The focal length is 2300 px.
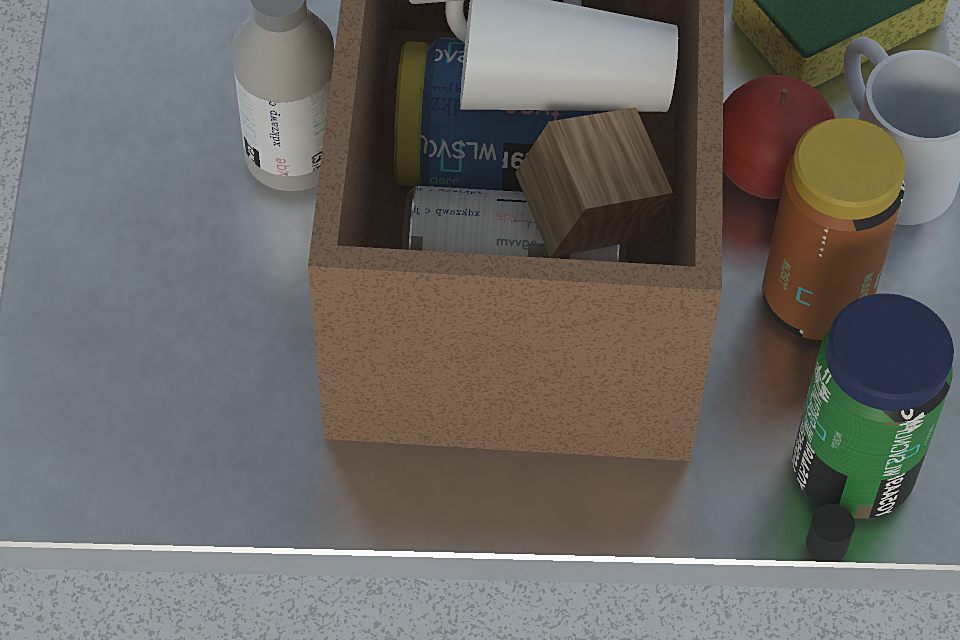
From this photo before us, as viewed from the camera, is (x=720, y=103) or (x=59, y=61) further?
(x=59, y=61)

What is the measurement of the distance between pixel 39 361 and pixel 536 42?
33.2cm

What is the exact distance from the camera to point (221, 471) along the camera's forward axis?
1.244 m

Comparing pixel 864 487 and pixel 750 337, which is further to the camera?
pixel 750 337

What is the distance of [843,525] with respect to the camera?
3.950ft

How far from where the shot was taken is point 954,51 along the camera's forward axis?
2318 millimetres

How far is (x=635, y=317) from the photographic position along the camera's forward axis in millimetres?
1132

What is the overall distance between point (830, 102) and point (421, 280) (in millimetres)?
376

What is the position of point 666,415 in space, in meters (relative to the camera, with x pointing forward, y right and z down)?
(1.210, 0.098, 0.050)

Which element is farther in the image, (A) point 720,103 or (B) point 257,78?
(B) point 257,78

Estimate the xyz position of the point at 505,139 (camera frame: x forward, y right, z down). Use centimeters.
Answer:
(127.2, 1.4, -10.0)

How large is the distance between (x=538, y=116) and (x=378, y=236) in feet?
0.407

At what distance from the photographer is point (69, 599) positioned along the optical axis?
6.503 feet

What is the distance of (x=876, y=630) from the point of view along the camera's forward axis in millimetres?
1975

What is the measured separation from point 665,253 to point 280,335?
22.5 cm

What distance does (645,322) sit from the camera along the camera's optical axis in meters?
1.135

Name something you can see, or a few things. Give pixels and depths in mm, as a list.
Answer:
- cube (593, 181): 1190 mm
- cup (565, 58): 1199 mm

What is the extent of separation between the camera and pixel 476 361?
1.176 metres
